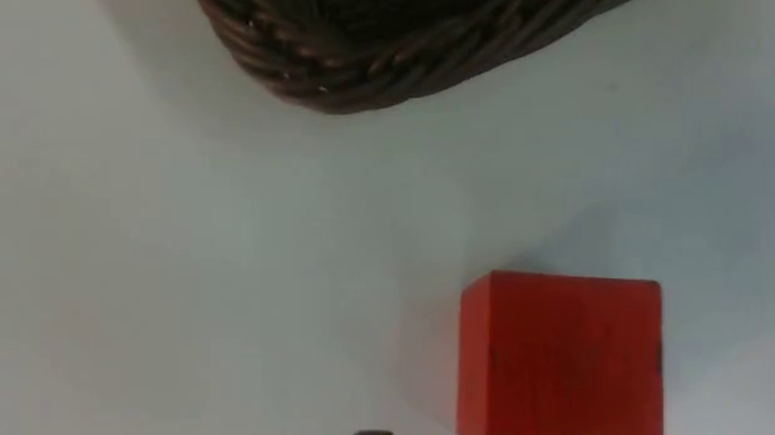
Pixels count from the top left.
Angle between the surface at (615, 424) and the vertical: 82 degrees
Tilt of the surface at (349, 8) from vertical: 88 degrees
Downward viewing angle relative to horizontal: 77 degrees
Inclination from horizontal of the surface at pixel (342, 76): 18 degrees
